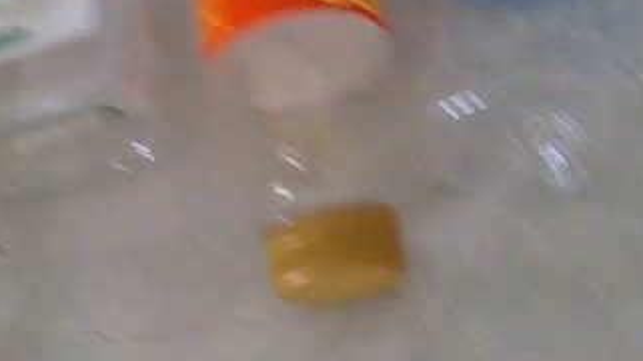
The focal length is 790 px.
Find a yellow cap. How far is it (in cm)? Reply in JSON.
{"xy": [333, 255], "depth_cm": 22.9}
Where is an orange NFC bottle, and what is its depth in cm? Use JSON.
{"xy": [293, 29], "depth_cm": 23.1}
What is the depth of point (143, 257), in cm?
27.4
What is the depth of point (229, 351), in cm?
25.3
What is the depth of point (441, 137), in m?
0.26
